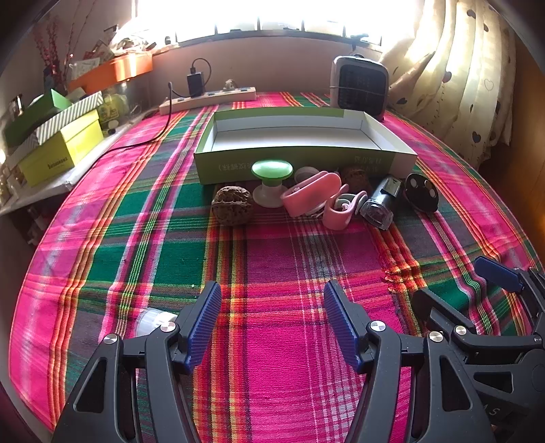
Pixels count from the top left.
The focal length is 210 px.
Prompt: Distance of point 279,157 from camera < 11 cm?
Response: no

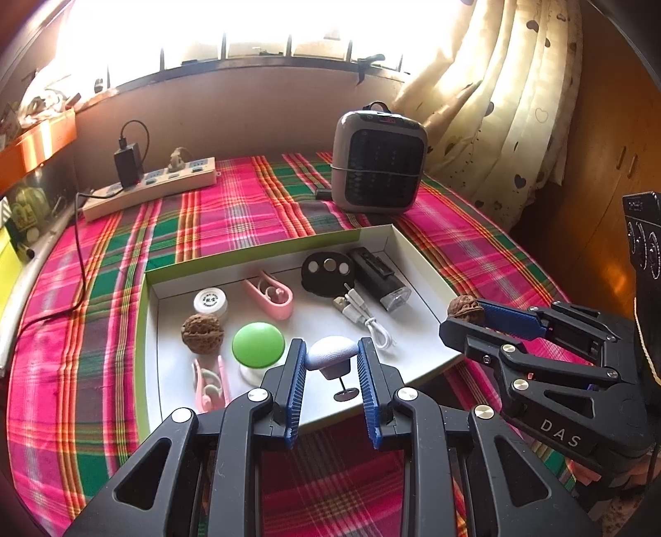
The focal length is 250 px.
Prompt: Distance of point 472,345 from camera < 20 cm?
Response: yes

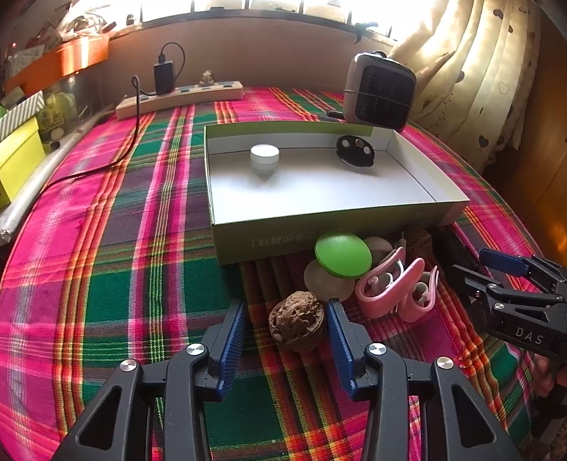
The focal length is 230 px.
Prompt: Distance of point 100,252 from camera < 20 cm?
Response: yes

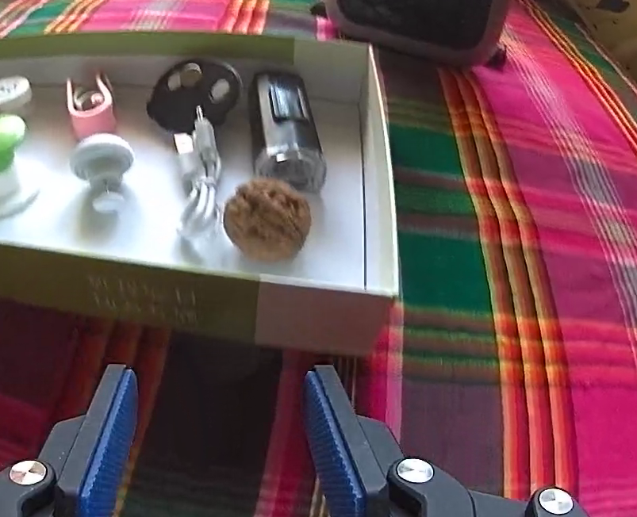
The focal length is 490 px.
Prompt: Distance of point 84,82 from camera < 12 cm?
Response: no

